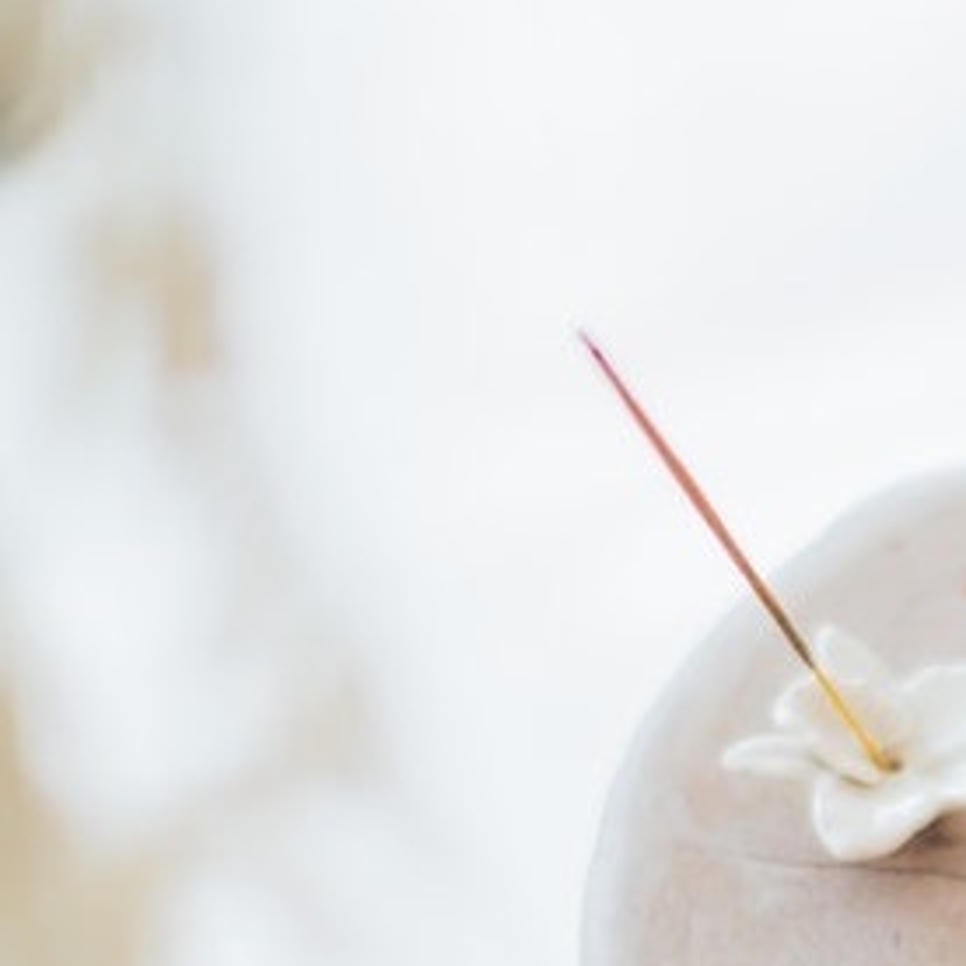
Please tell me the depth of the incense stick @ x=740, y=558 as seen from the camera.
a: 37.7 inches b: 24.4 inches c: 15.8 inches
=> a: 37.7 inches
